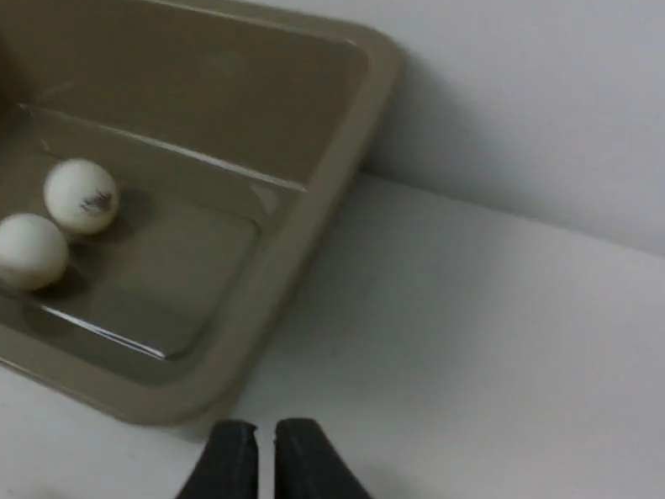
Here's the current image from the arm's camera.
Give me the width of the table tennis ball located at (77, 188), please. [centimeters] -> 4.1 centimeters
